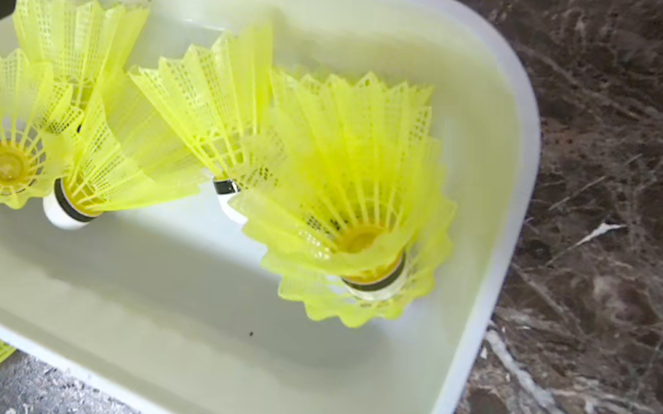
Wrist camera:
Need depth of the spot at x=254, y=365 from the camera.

About 9.1 inches

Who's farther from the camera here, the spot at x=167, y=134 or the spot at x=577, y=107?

The spot at x=577, y=107

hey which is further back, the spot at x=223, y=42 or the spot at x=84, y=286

The spot at x=84, y=286

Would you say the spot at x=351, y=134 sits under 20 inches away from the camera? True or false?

True

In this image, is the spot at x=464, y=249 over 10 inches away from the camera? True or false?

False

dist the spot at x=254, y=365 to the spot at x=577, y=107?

About 6.9 inches

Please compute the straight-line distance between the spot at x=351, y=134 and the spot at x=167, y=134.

About 3.0 inches

